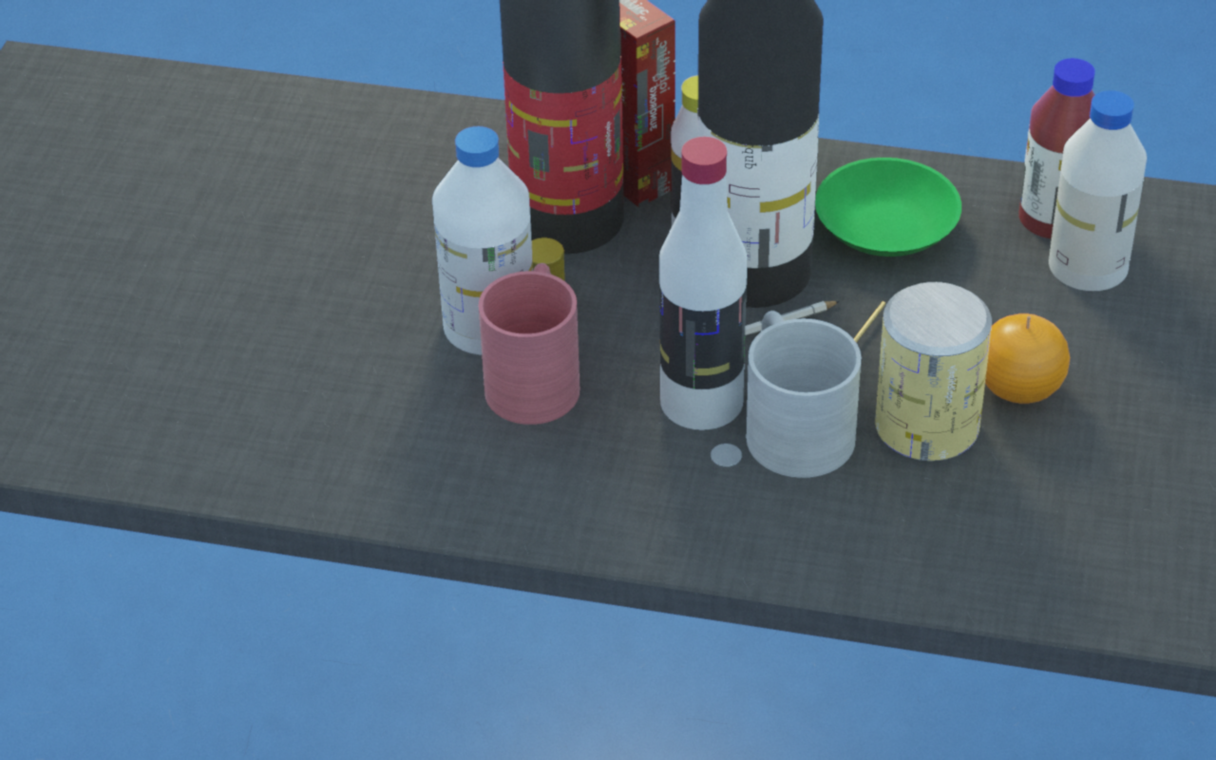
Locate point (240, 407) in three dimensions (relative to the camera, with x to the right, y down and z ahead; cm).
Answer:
(-26.7, 2.0, 183.4)

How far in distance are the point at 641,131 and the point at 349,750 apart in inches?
29.24

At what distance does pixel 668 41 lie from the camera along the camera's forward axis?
189.9 cm

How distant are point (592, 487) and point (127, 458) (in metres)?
0.333

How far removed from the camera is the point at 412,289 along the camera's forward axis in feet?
6.311

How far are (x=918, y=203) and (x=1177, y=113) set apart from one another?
1.173 m

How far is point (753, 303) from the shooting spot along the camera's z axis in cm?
189.8

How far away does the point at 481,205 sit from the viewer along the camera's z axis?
70.12 inches

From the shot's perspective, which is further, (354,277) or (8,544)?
(8,544)

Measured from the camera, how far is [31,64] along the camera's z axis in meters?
2.140

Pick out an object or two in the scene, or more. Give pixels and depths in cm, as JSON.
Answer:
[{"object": "bottle", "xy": [702, 297], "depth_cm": 172.0}]

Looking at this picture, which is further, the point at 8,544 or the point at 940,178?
the point at 8,544

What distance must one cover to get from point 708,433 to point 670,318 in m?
0.103

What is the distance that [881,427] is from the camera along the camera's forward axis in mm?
1787

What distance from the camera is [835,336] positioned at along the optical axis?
69.64 inches

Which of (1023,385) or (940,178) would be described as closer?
(1023,385)

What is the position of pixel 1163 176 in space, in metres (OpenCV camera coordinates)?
(0.651, -0.239, 2.961)

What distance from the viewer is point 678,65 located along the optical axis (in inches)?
123.39
